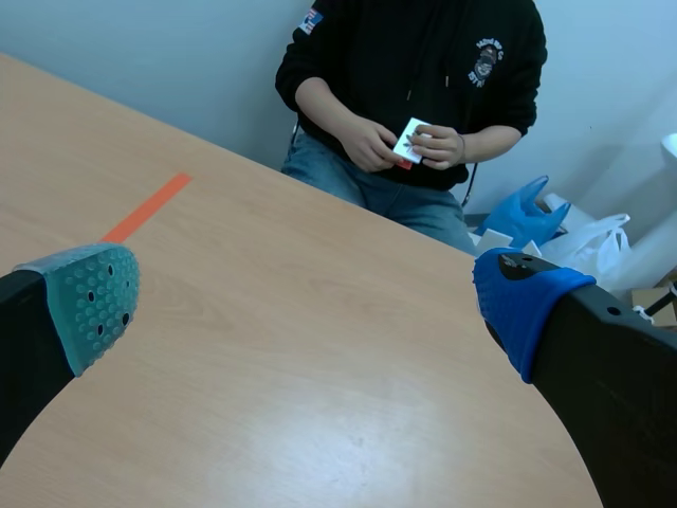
Measured from the camera, the surface at (638, 116) is 187.6 cm away.
From the viewpoint of this photo, the surface at (186, 301) is 42.6 cm away.
Seen from the camera, the surface at (465, 141) lies at a depth of 83.3 cm.
How much farther the surface at (26, 28) is than the surface at (180, 491) from the camera: 56.0 cm.
